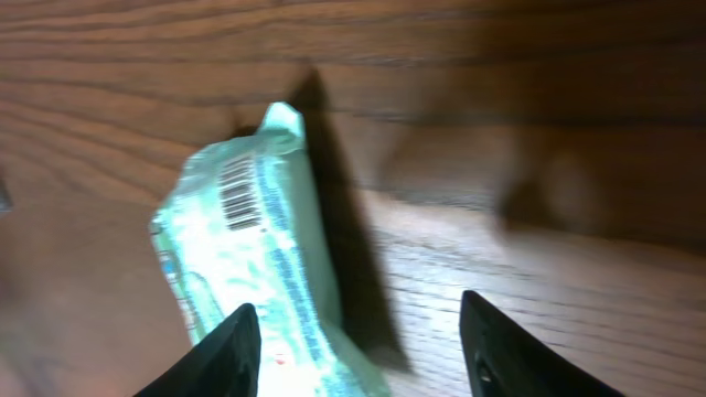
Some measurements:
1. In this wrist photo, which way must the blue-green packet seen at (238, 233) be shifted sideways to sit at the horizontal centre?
Right.
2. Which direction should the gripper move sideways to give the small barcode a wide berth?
Right.
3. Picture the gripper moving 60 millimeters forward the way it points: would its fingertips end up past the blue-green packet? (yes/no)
Yes.
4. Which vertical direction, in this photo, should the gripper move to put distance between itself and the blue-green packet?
Down.
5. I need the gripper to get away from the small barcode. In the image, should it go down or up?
Down.
